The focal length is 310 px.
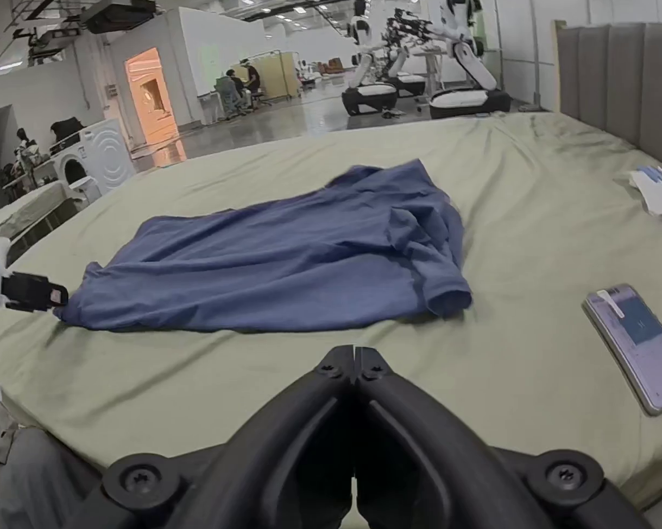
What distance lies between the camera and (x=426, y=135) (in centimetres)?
83.2

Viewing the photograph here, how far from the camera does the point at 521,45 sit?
2.45 meters

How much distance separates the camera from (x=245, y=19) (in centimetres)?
624.5

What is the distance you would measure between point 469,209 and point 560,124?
2.261ft

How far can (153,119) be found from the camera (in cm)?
655.3

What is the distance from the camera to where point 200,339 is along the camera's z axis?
33.1cm

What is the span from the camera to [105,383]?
29.1 centimetres

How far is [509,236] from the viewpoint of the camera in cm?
37.1

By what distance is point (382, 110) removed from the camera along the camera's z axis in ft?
11.39

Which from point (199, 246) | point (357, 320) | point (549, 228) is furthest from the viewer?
point (199, 246)

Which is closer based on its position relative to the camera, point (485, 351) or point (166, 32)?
point (485, 351)

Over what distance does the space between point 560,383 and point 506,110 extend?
8.758 feet

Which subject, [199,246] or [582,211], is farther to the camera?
[199,246]

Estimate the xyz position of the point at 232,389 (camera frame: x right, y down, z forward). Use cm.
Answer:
(-9.3, 11.9, 27.1)

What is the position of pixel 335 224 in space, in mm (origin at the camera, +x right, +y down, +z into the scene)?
(8, -63, 483)

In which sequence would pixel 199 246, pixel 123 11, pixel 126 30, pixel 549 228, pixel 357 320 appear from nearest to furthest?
pixel 357 320
pixel 549 228
pixel 199 246
pixel 123 11
pixel 126 30

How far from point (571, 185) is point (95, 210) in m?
1.42

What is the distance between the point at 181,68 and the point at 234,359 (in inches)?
312.59

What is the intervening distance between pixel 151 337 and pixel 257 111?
736.4 cm

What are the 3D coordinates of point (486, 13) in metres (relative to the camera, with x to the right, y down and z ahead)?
(2.153, -3.419, 2.918)

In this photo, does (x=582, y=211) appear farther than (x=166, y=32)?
No

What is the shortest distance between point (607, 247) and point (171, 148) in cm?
644.2

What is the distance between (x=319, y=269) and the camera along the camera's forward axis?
0.37 meters
